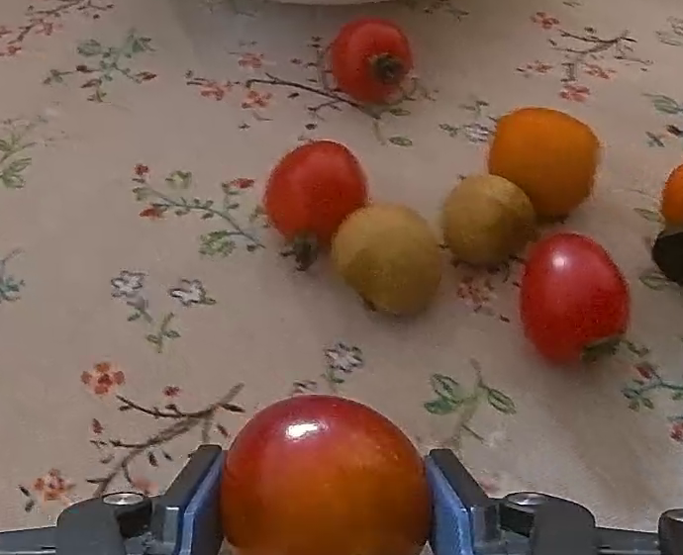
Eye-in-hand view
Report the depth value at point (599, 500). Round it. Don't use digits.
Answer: Seventeen centimetres
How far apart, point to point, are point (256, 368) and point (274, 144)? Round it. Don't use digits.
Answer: Eight centimetres
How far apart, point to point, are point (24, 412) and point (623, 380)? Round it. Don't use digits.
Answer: Sixteen centimetres
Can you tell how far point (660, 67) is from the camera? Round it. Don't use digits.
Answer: Twenty-seven centimetres
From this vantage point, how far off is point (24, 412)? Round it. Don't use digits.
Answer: Eighteen centimetres
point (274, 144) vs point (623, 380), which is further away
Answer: Point (274, 144)
